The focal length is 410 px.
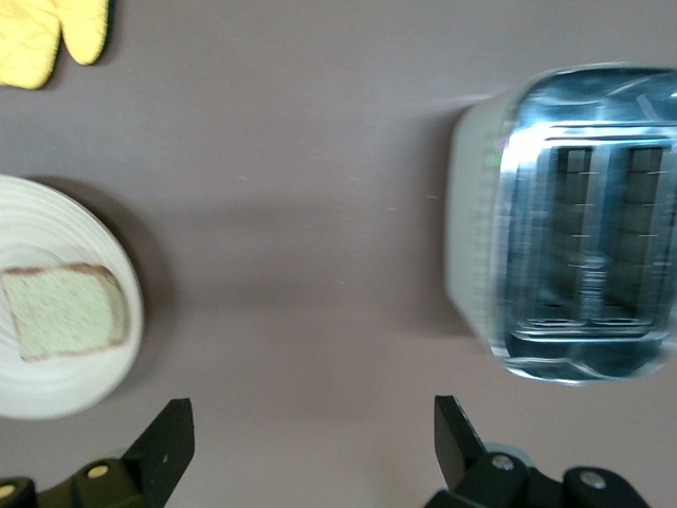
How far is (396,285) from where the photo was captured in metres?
0.51

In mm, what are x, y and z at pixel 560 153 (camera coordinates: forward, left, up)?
(301, -162, 75)

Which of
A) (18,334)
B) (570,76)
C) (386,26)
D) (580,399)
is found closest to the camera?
(570,76)

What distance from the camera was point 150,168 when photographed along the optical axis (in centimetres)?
47.8

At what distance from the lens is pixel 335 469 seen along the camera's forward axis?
0.57m

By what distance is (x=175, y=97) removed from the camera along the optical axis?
1.506ft

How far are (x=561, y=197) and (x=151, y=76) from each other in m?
0.43

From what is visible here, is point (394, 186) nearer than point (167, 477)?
No

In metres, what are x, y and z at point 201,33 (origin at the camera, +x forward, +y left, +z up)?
(0.444, 0.153, 0.243)

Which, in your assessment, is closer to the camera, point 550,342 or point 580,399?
point 550,342

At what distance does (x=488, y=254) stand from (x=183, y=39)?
0.39 meters

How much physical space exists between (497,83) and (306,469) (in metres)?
0.55

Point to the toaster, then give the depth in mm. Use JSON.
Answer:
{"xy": [571, 222], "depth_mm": 319}

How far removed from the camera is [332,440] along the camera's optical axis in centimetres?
55.6

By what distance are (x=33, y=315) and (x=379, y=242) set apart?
0.42 meters

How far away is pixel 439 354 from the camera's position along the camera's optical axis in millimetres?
527

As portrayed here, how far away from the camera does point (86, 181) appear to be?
0.48m

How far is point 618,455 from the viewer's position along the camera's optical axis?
1.832ft
